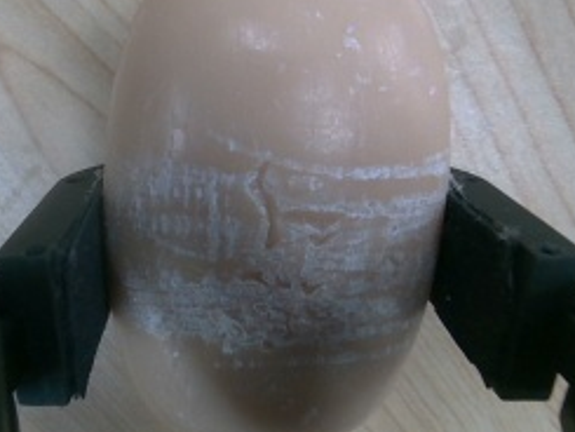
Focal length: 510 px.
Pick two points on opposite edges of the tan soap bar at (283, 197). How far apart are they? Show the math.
Physical span ≈ 5.1 cm
Edge pixels: (104, 197), (444, 197)
Span in the image = 444 − 104 = 340 px
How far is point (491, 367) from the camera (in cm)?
7.4
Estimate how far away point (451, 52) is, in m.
0.100
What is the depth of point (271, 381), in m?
0.074
